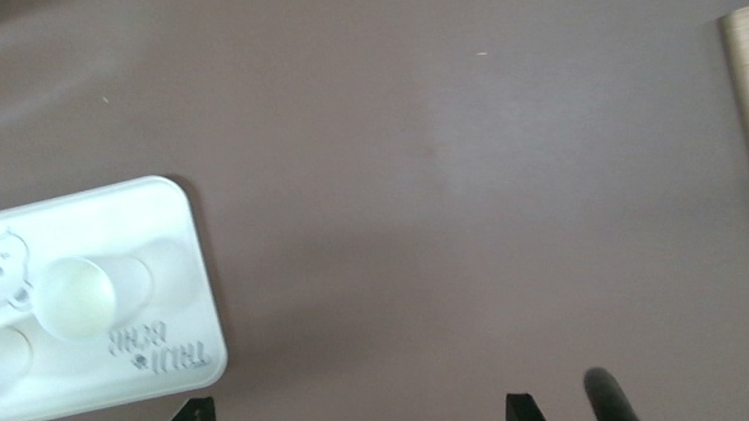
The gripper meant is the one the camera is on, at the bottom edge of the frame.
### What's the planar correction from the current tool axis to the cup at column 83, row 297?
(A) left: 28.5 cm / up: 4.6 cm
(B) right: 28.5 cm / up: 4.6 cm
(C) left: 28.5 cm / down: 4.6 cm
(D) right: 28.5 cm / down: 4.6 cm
C

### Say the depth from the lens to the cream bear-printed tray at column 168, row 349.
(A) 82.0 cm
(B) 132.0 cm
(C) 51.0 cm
C

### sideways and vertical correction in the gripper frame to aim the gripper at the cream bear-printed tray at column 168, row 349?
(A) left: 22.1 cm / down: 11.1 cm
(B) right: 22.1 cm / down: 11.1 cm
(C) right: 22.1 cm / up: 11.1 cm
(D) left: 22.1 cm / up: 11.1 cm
A

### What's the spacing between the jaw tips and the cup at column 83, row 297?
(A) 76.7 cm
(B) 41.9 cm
B

